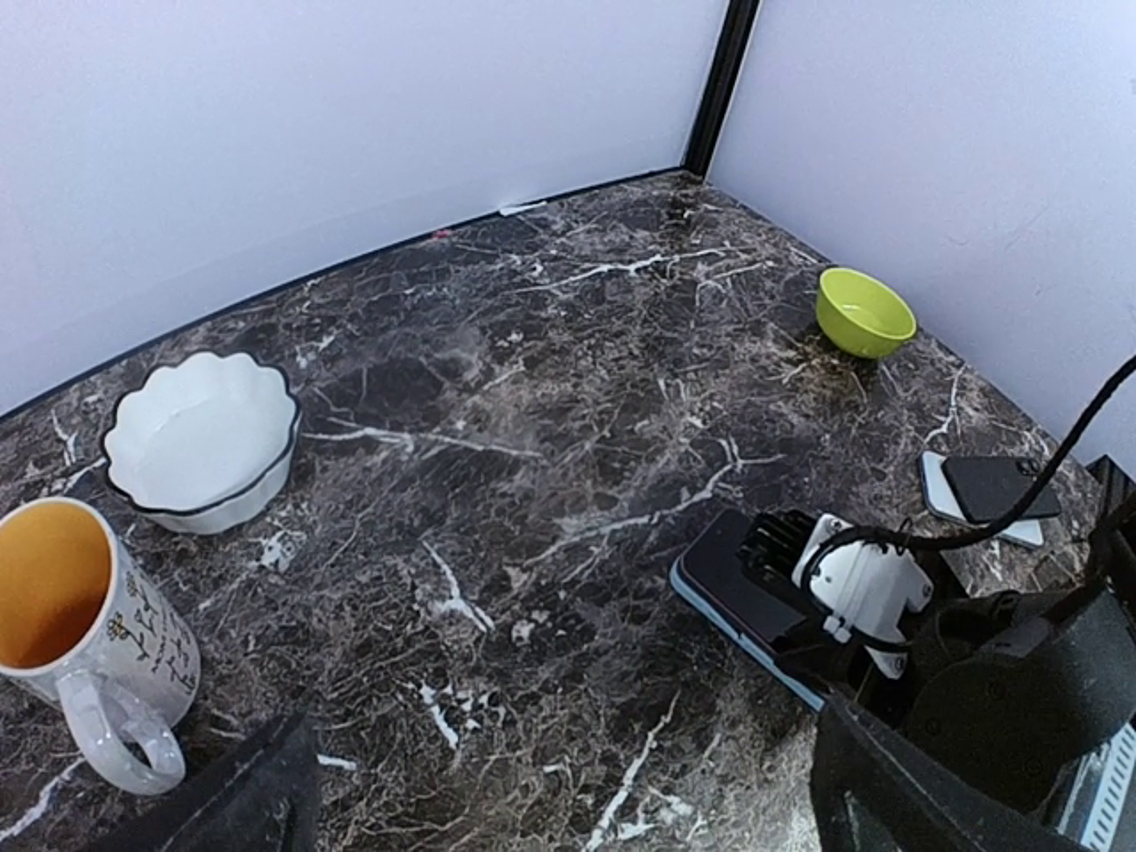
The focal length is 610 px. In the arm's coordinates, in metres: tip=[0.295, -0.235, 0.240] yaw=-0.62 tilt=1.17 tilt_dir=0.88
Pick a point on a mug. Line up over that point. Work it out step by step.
Mug: at (93, 639)
Spot straight below the gripper: (486, 840)
Gap right in the picture ≈ -0.167 m
Gap up in the picture ≈ 0.039 m
Picture right, in the arm's axes = (cos(yaw), sin(yaw)) = (cos(-0.62), sin(-0.62)) = (0.814, -0.581)
Picture up, in the arm's axes = (-sin(yaw), cos(yaw)) = (0.581, 0.814)
Move = gap right × picture right + gap up × picture up = -0.167 × (0.814, -0.581) + 0.039 × (0.581, 0.814) = (-0.113, 0.129) m
Target = tip + move = (0.295, -0.235) + (-0.113, 0.129) = (0.182, -0.106) m
Distance to move = √((-0.113)² + 0.129²) = 0.171 m
Lined up already (within 0.02 m)? 0.171 ≥ 0.02, so no
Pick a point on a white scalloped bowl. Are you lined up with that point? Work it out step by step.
White scalloped bowl: at (199, 444)
Spot straight below the gripper: (486, 840)
Gap right in the picture ≈ -0.216 m
Gap up in the picture ≈ 0.223 m
Picture right, in the arm's axes = (cos(yaw), sin(yaw)) = (cos(-0.62), sin(-0.62)) = (0.814, -0.581)
Picture up, in the arm's axes = (-sin(yaw), cos(yaw)) = (0.581, 0.814)
Move = gap right × picture right + gap up × picture up = -0.216 × (0.814, -0.581) + 0.223 × (0.581, 0.814) = (-0.046, 0.307) m
Target = tip + move = (0.295, -0.235) + (-0.046, 0.307) = (0.249, 0.072) m
Distance to move = √((-0.046)² + 0.307²) = 0.310 m
Lined up (within 0.02 m)? 0.310 ≥ 0.02, so no
